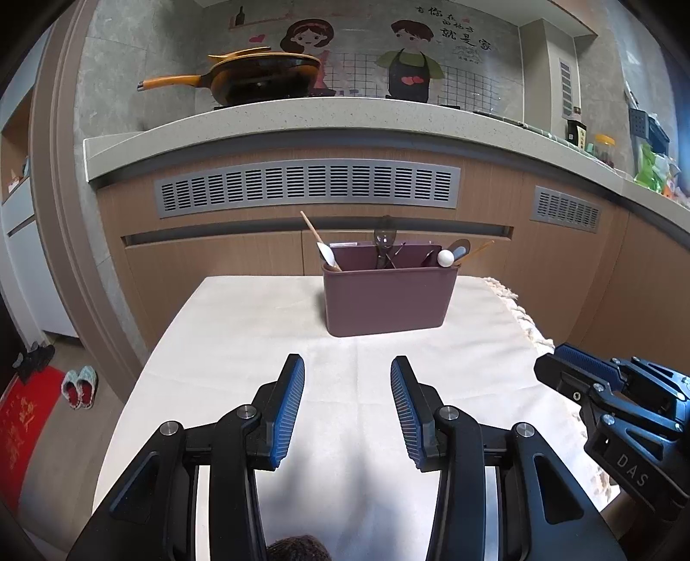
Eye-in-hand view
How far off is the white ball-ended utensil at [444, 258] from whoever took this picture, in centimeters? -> 32.0
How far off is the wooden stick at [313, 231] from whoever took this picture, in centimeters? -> 36.7
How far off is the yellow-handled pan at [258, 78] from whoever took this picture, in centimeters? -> 44.7
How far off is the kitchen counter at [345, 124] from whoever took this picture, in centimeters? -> 36.1
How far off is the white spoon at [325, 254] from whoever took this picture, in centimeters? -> 34.1
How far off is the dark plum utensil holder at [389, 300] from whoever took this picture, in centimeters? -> 34.9
